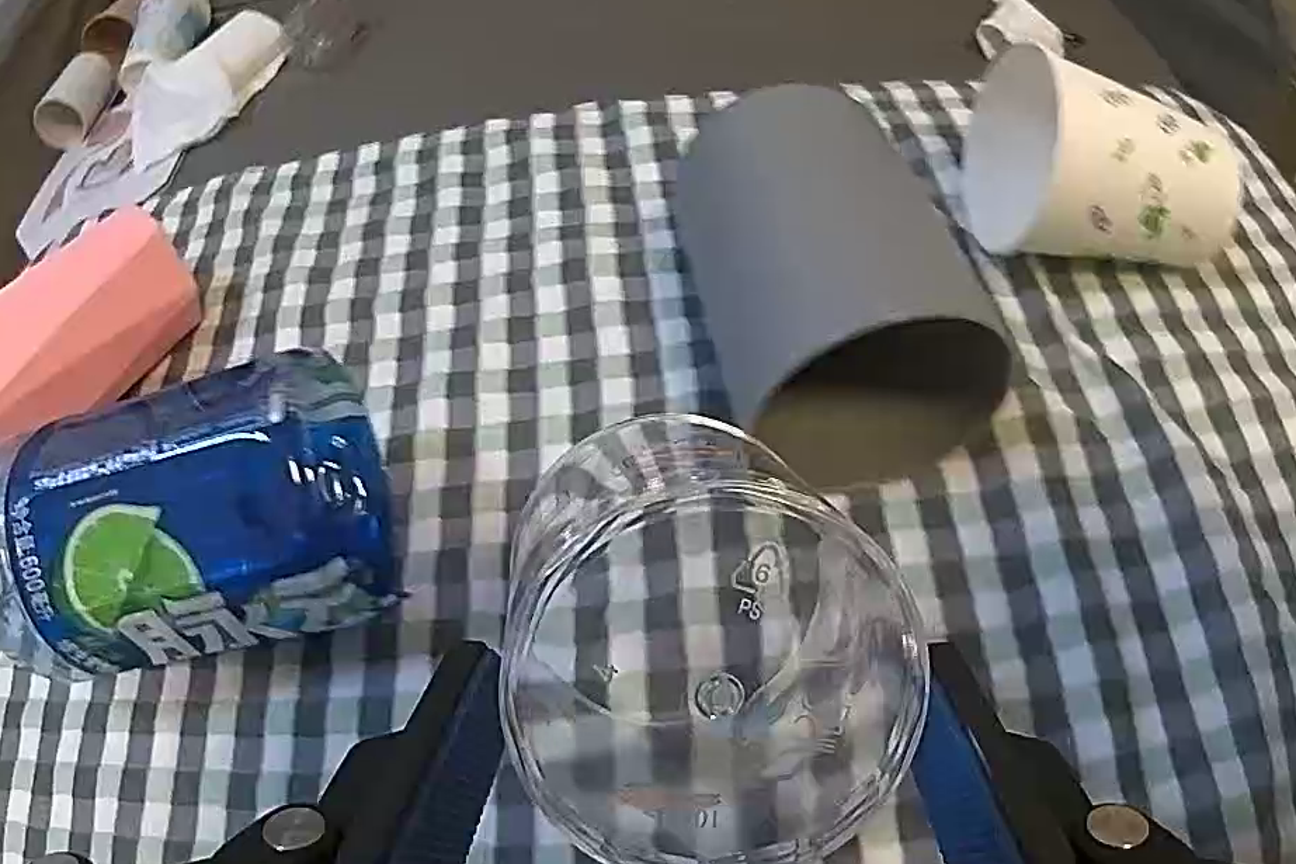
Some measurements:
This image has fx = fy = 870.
Is the list [the pink block at (59, 322), the grey cup at (830, 267)] already sorted by image x from largest to smallest, with x growing rightward?
no

Does a push to the right in the image carry the pink block at (59, 322) away from or toward the white leaf-print cup at (1107, 166)?
toward

In standard pixel coordinates, does the white leaf-print cup at (1107, 166) have a smaller x-coordinate than the grey cup at (830, 267)?
no

